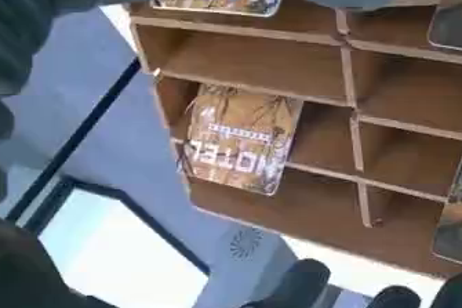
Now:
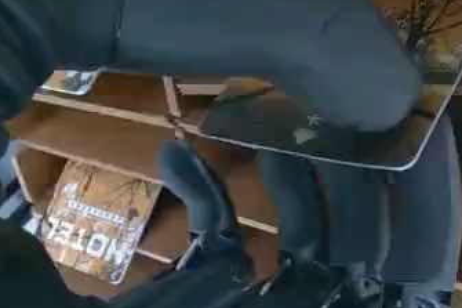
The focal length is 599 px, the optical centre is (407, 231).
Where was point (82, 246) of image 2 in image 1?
[230, 164]
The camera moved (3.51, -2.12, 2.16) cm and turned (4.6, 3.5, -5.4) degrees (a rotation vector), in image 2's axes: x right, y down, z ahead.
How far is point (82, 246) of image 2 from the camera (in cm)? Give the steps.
In image 1: (230, 164)
Lens distortion: small
Without the rotation = (230, 164) rotated by (-4.6, -3.5, 5.4) degrees = (196, 193)
Disparity in x = 196 - 82 = 114 px
Pixels from centre = 196 - 407 = -211 px
Depth = (focal length × move right - pixels from centre × move ahead) / disparity = (599 × 3.51 - (-211) × 2.16) / 114 = (2102.49 - (-455.76)) / 114 = 2558.25 / 114 = 22.4 cm
